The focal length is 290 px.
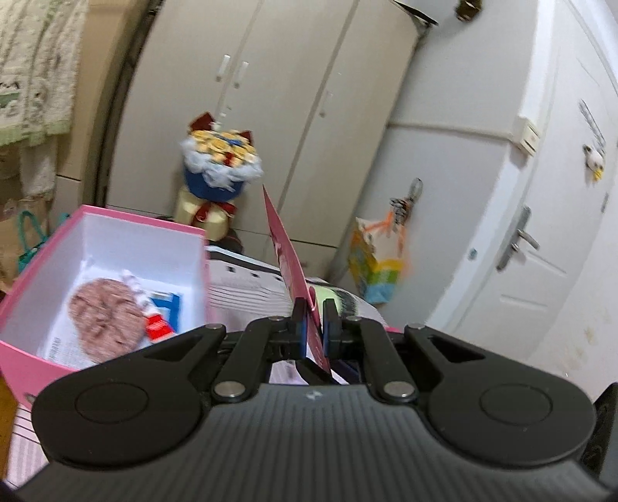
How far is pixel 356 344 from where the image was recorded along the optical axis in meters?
0.097

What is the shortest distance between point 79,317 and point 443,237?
0.900 meters

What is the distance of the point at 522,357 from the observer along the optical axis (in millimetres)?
1117

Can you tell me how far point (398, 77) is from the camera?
1118 mm

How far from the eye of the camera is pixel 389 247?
0.954 metres

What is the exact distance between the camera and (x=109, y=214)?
35.0 cm

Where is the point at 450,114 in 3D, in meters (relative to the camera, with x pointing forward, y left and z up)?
(0.884, -0.497, 0.446)

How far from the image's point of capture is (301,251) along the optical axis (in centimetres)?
132.8

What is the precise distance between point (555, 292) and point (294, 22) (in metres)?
1.618

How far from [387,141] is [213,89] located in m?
0.789

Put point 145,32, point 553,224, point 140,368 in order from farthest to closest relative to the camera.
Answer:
point 145,32, point 553,224, point 140,368

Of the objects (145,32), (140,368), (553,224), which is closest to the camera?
(140,368)

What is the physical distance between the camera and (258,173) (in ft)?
2.844

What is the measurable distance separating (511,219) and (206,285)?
33.53 inches

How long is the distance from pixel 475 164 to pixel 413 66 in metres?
0.706

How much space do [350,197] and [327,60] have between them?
0.615m

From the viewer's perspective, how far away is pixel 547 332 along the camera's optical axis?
1.098m

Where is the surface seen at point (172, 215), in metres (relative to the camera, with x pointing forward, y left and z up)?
(1.031, 0.543, 0.090)

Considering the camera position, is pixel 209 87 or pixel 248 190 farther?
pixel 248 190

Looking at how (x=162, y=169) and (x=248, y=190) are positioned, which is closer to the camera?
(x=162, y=169)

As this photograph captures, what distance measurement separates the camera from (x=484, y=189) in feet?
2.340

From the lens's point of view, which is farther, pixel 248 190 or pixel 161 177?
pixel 248 190

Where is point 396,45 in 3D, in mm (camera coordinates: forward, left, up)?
(1040, -378, 861)
